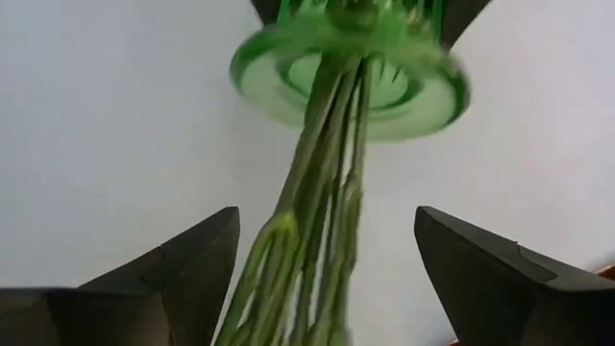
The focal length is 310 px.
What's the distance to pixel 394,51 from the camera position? Measured from the camera, pixel 394,51 is 7.7 centimeters away.
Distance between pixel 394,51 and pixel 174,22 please The actual distance between pixel 394,51 and pixel 174,22 is close to 16.6 centimeters.
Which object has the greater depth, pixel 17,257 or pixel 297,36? Of pixel 17,257 and pixel 297,36, the camera is farther from pixel 17,257.
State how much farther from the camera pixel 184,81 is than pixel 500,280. The additional distance from the camera to pixel 184,81, beyond pixel 500,280, is 13.2 centimeters.
